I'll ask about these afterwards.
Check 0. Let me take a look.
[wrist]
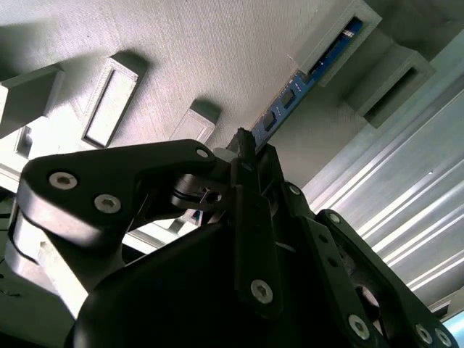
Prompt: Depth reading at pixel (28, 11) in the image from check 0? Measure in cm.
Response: about 14.4 cm

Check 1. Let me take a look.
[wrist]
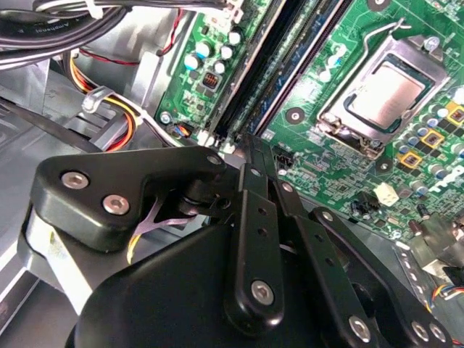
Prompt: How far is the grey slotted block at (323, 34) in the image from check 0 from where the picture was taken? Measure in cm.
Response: about 12.5 cm

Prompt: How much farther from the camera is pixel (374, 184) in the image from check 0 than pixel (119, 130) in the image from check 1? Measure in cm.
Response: 2.6 cm

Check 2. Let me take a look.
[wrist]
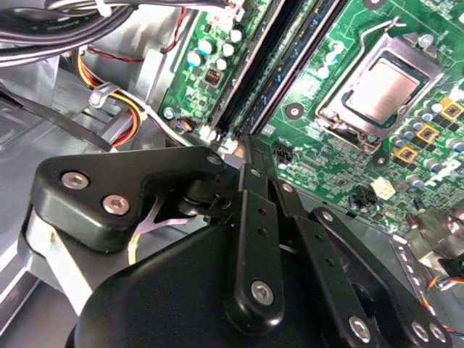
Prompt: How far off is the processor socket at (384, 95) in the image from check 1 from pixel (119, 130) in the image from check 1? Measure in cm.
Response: about 15.8 cm

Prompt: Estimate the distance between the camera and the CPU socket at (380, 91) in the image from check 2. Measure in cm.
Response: about 17.4 cm

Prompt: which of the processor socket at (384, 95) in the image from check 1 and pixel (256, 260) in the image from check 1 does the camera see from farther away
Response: the processor socket at (384, 95) in the image from check 1

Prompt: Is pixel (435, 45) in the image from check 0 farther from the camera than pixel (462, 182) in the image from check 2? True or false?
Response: false

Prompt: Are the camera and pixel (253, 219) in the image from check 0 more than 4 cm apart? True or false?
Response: true

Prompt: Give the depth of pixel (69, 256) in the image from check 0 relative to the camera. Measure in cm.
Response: about 6.8 cm

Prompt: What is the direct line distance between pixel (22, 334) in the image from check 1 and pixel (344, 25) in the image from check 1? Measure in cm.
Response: about 24.9 cm

